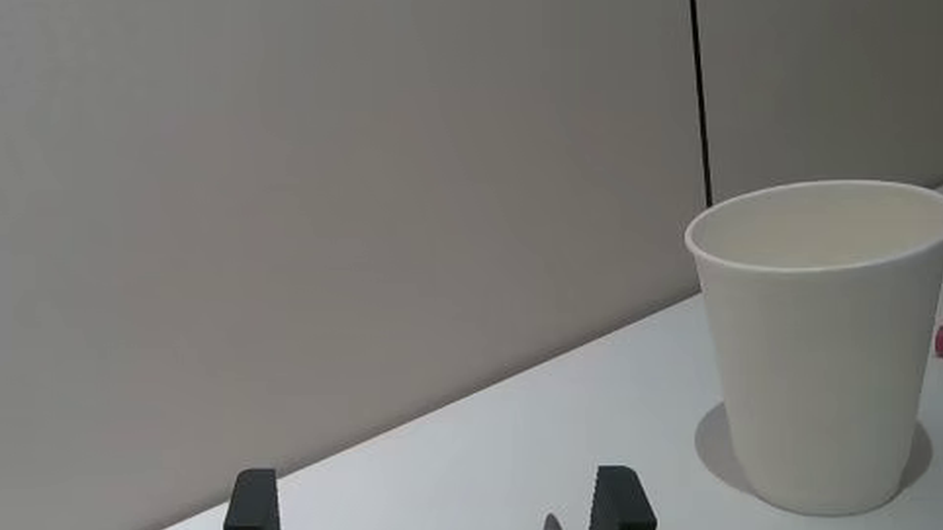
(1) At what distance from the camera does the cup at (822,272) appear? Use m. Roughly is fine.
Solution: About 0.25 m from the camera.
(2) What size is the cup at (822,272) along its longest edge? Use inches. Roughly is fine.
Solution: It measures roughly 5 in.
